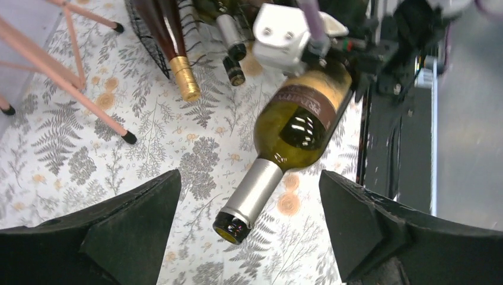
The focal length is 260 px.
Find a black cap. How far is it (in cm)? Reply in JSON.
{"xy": [231, 228], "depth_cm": 18.6}
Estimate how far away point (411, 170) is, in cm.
46.5
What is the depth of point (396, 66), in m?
0.52
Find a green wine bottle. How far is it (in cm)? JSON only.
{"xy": [298, 120], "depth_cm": 22.8}
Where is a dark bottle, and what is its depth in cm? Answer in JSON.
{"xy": [166, 20], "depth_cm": 39.0}
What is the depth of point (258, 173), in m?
0.21
